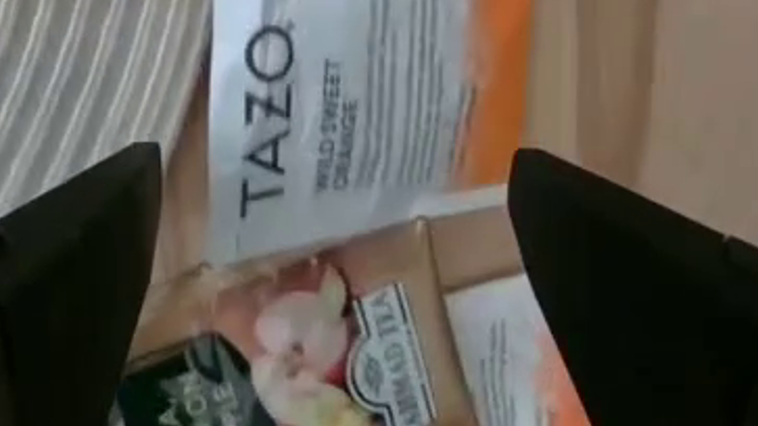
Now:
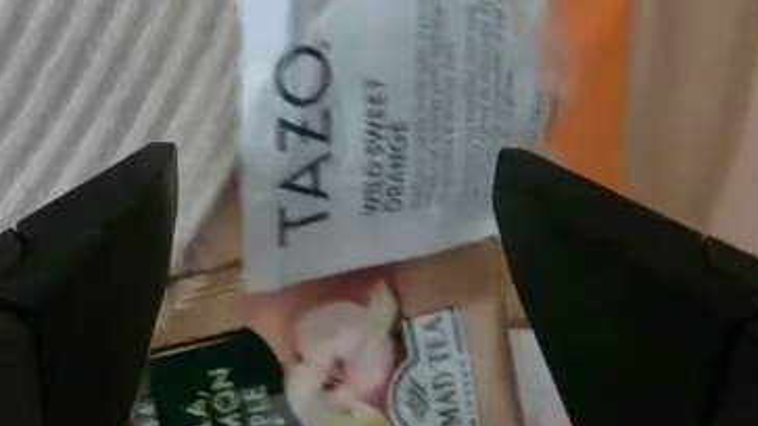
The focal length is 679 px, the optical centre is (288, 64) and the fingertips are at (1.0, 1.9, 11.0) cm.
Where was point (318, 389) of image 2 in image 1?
[282, 377]
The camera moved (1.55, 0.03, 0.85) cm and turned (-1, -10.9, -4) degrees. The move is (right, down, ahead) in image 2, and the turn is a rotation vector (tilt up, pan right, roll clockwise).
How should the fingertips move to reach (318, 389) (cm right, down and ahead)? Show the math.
Same point in image 1: (282, 377)
Lens distortion: small
With the camera's turn undone = (282, 377) rotated by (1, 10.9, 4) degrees = (390, 370)
Disparity in x = 390 - 318 = 72 px
Pixels from centre = 390 - 288 = 102 px
Depth = (focal length * move right - pixels from centre * move ahead) / disparity = (679 * 1.55 - 102 * 0.85) / 72 = (1052.45 - 86.7) / 72 = 965.75 / 72 = 13.4 cm
Right of the camera = (x - centre x) * depth / focal length = (318 - 288) * 13.4 / 679 = 0.6 cm
Down from the camera = (y - centre y) * depth / focal length = (389 - 64) * 13.4 / 679 = 6.4 cm
Offset = (right, down, depth) - fingertips = (0.6, 6.4, 13.4) - (1.0, 1.9, 11.0) = (-0.4, 4.5, 2.4) cm
Would the fingertips close on that exact spot? no
